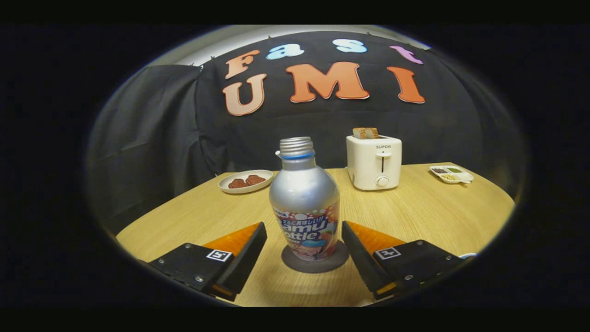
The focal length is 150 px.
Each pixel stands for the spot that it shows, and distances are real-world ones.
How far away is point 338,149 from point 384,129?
0.256 m

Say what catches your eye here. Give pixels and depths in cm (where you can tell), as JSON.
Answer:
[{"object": "small divided tray", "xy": [451, 174]}, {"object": "dark round coaster", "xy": [315, 260]}, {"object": "white plate", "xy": [245, 180], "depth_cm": 59.4}, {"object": "bottle", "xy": [304, 203], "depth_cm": 12.5}, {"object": "white toaster", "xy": [373, 161], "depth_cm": 33.7}]

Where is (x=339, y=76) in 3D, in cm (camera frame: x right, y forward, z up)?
(20.3, 58.2, 53.9)

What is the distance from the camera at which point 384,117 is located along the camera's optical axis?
57.7 cm

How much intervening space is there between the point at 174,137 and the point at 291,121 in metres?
0.860

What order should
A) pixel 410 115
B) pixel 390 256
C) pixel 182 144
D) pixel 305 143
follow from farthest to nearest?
pixel 182 144
pixel 410 115
pixel 305 143
pixel 390 256

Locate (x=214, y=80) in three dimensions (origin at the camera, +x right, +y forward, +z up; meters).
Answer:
(-0.618, 0.776, 0.773)

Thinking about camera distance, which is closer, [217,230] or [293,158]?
[293,158]

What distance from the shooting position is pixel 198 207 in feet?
1.387

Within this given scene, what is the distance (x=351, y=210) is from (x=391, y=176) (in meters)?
0.146

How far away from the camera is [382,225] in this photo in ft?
0.766

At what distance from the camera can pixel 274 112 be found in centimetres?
74.9

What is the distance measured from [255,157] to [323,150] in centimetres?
41.4

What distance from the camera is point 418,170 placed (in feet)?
1.403

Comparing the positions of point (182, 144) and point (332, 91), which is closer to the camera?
point (332, 91)

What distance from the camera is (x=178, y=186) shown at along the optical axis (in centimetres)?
87.6

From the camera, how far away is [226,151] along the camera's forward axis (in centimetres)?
95.1

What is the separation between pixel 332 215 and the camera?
13.8 centimetres
